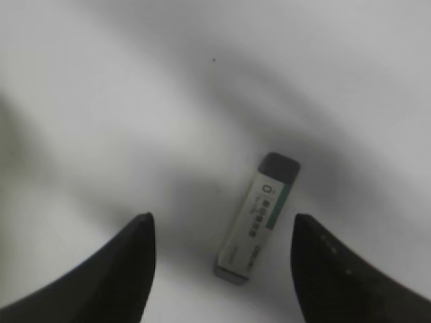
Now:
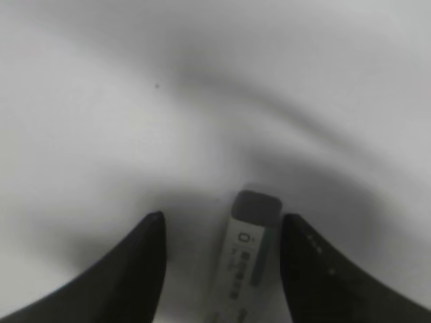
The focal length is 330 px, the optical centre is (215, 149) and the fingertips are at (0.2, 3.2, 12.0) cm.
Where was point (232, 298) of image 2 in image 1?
[251, 235]
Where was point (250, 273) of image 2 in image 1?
[267, 218]
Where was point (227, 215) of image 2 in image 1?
[254, 172]
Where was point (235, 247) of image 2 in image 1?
[258, 196]
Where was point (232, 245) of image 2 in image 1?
[256, 194]
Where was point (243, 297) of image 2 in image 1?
[259, 236]
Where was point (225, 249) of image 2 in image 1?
[250, 196]
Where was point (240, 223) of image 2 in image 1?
[265, 177]
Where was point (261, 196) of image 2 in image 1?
[285, 159]
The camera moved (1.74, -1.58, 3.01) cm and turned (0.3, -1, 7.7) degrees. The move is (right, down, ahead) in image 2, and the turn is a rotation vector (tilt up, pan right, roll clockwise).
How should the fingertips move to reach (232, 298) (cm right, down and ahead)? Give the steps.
In image 1: (251, 235)
Lens distortion: small
Corrected for the turn = (251, 235) rotated by (-0.3, 1, -7.7) degrees = (268, 231)
Parallax in y = 231 - 298 = -67 px
Pixels from centre = 231 - 149 = 82 px
Depth = (focal length × move down - pixels from centre × move ahead) / parallax = (330 × (-1.58) - 82 × 3.01) / (-67) = (-521.4 - 246.82) / (-67) = -768.22 / (-67) = 11.5 cm
Right of the camera = (x - centre x) × depth / focal length = (232 - 215) × 11.5 / 330 = 0.6 cm
Down from the camera = (y - centre y) × depth / focal length = (298 - 149) × 11.5 / 330 = 5.2 cm
Offset = (right, down, depth) - fingertips = (0.6, 5.2, 11.5) - (0.2, 3.2, 12.0) = (0.4, 2.0, -0.5) cm
Between the fingers? maybe
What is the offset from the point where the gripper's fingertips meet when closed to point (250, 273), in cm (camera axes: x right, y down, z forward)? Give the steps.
In image 1: (267, 218)
Lens distortion: small
Corrected for the turn = (267, 218) rotated by (-0.3, 1, -7.7) degrees = (282, 212)
Parallax in y = 212 - 273 = -61 px
Pixels from centre = 212 - 149 = 63 px
Depth = (focal length × move down - pixels from centre × move ahead) / parallax = (330 × (-1.58) - 63 × 3.01) / (-61) = (-521.4 - 189.63) / (-61) = -711.03 / (-61) = 11.7 cm
Right of the camera = (x - centre x) × depth / focal length = (250 - 215) × 11.7 / 330 = 1.2 cm
Down from the camera = (y - centre y) × depth / focal length = (273 - 149) × 11.7 / 330 = 4.4 cm
Offset = (right, down, depth) - fingertips = (1.2, 4.4, 11.7) - (0.2, 3.2, 12.0) = (1.0, 1.2, -0.3) cm
Between the fingers? yes
